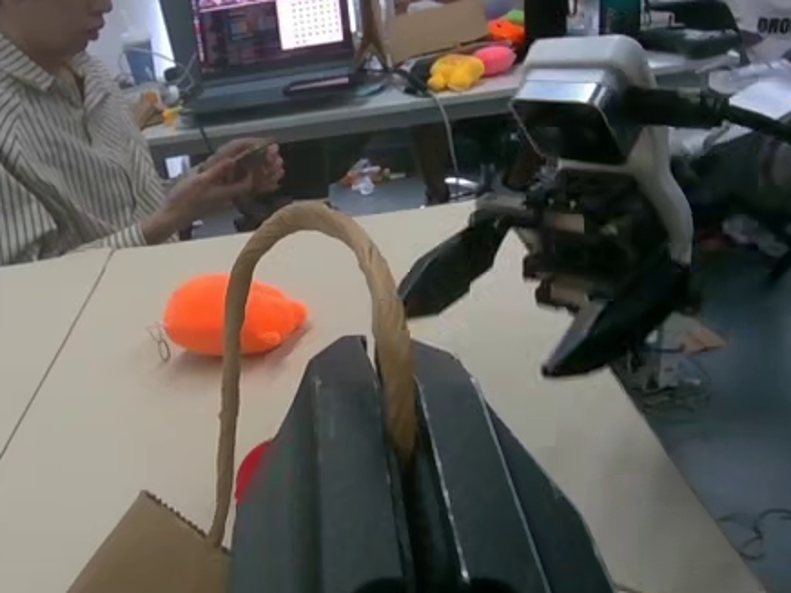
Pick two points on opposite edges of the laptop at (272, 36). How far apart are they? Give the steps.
Real span ≈ 29.2 cm
Endpoints: (197, 47), (349, 25)
Span in pixels = √((349 - 197)² + (47 - 25)²) = 154 px
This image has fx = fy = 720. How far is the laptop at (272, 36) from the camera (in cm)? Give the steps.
Distance from the camera = focal length · real span / span in pixels = 720 · 29.2 / 154 = 136.5 cm
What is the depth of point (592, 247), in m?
0.304
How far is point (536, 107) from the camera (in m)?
0.273
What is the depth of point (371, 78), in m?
1.263
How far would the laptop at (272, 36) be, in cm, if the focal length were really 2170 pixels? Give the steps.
Distance from the camera = focal length · real span / span in pixels = 2170 · 29.2 / 154 = 411.5 cm
